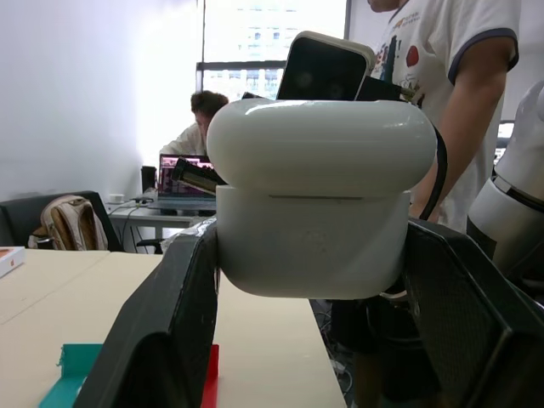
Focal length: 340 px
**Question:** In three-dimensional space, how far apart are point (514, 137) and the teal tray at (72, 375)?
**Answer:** 44.7 centimetres

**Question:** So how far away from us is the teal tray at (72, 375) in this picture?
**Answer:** 32.4 centimetres

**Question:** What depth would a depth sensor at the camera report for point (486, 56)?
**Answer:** 57.7 centimetres

